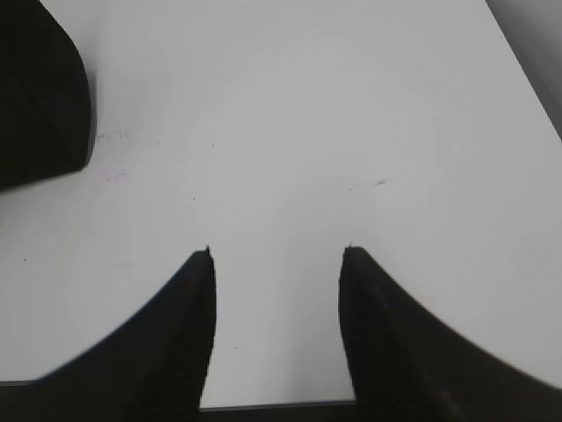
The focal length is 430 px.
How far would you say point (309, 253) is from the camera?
1.166 ft

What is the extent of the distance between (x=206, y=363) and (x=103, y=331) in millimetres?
261

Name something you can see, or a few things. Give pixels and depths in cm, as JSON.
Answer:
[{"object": "white counter", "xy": [290, 131], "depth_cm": 43.1}]

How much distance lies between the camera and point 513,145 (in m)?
0.40

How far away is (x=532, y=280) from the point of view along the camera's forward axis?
325mm

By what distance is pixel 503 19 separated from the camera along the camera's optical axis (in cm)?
52.5

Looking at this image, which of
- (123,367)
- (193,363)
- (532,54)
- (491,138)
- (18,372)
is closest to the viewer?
(123,367)

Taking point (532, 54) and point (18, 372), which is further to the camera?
point (532, 54)

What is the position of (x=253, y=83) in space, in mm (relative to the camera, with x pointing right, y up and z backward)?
(-33, 123, -474)

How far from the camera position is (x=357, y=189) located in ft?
1.27

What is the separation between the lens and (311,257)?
35.3cm

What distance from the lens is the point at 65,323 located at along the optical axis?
0.34m

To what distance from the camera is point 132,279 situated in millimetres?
356

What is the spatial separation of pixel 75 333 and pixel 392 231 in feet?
0.86

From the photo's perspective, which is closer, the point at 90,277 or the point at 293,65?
the point at 90,277

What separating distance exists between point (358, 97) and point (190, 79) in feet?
0.62

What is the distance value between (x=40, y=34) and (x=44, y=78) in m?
0.04

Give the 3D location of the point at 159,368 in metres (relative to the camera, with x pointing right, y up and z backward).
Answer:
(-0.019, -0.027, -0.068)
